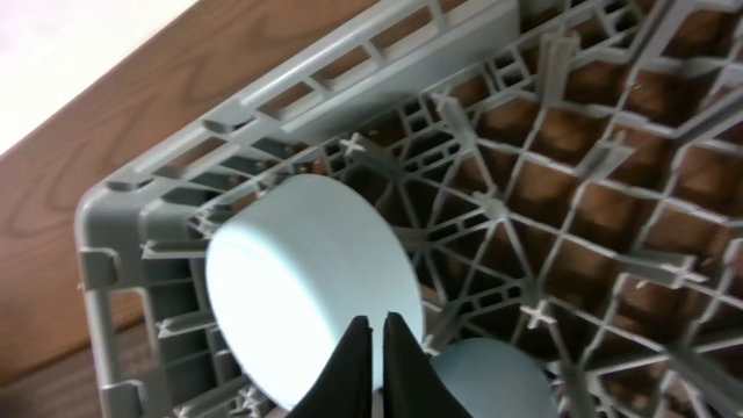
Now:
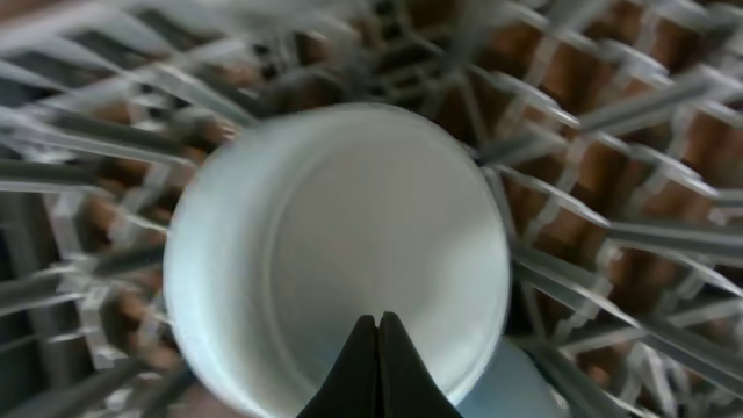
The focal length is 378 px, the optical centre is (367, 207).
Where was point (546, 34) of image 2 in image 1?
[540, 105]
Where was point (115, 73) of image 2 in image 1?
[248, 178]
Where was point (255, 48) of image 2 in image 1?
[328, 150]
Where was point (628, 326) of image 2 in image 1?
[654, 353]
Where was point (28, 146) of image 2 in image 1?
[204, 228]
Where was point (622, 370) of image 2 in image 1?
[656, 396]
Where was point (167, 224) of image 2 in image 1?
hidden
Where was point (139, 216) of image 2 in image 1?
hidden
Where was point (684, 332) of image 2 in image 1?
[699, 357]
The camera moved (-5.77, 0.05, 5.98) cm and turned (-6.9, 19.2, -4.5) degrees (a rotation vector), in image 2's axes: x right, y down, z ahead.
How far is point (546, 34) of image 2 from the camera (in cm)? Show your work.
In image 1: (540, 105)
Lens distortion: small
Without the rotation = (540, 105) rotated by (6.9, -19.2, 4.5) degrees = (415, 75)
Parallax in x = 415 − 546 = -131 px
Pixels from centre = 415 − 367 = 48 px
Depth = (focal length × move right − pixels from centre × move ahead) ÷ parallax = (378 × (-5.77) − 48 × 5.98) ÷ (-131) = (-2181.06 − 287.04) ÷ (-131) = -2468.1 ÷ (-131) = 18.8 cm
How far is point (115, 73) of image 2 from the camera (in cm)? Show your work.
In image 1: (248, 178)
Lens distortion: small
Without the rotation = (248, 178) rotated by (6.9, -19.2, 4.5) degrees = (86, 104)
Parallax in y = 104 − 73 = 31 px
Pixels from centre = 104 − 207 = -103 px
Depth = (focal length × move down − pixels from centre × move ahead) ÷ parallax = (378 × 0.05 − (-103) × 5.98) ÷ 31 = (18.9 − (-615.94)) ÷ 31 = 634.84 ÷ 31 = 20.5 cm
